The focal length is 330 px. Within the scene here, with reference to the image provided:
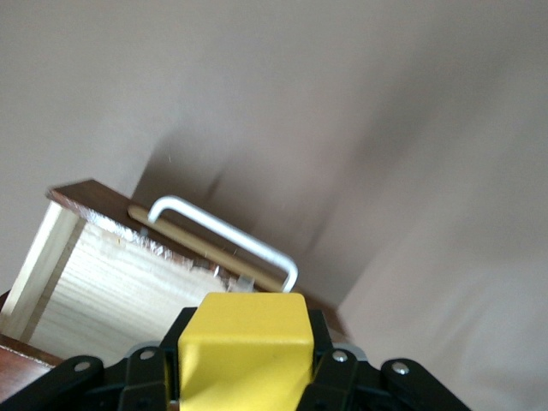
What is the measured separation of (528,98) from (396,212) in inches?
9.31

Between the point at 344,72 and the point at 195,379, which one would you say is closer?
the point at 195,379

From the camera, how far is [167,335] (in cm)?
13.1

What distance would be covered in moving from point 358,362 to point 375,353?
51.5 cm

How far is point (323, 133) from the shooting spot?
46.4 cm

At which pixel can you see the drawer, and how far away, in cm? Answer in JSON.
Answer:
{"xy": [111, 291], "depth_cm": 39.8}

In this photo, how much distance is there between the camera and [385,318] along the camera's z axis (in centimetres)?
55.2

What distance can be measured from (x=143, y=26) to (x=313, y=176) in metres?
0.301

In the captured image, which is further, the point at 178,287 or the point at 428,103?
the point at 428,103

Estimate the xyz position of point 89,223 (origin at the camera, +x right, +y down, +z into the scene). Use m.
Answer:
(-0.212, 0.019, 0.374)

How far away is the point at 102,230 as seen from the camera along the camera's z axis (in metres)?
0.377

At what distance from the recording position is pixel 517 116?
18.16 inches

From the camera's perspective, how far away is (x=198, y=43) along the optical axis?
430mm

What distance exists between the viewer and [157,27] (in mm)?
425

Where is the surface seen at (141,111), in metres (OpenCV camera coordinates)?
(-0.185, -0.131, 0.454)

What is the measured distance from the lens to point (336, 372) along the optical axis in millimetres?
106

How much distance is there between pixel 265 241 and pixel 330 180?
0.445 feet

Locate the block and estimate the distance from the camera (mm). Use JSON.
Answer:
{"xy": [244, 348], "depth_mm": 119}

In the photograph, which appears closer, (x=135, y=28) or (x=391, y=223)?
(x=135, y=28)
